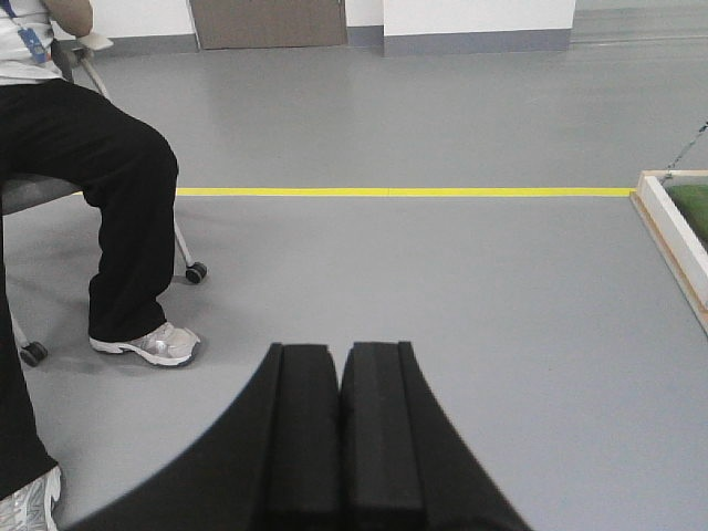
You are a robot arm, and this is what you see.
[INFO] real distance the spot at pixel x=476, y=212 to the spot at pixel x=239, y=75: 183.3 cm
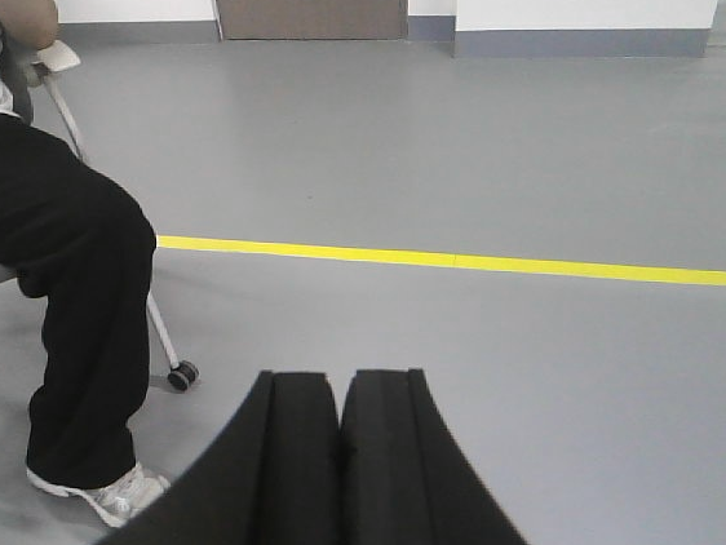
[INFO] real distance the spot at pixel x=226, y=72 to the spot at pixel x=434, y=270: 169.2 cm
